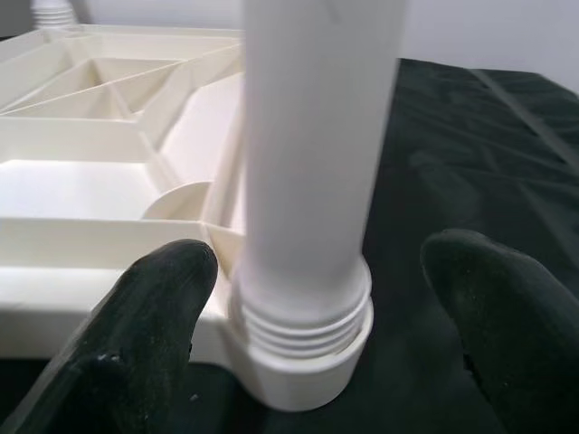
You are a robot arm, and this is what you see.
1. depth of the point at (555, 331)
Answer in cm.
6.3 cm
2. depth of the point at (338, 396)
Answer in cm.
14.2 cm
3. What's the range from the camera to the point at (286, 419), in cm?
13.3 cm
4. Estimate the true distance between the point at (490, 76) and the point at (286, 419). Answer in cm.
54.4 cm
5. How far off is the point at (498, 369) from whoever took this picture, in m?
0.069 m
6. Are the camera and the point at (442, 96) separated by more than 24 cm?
Yes
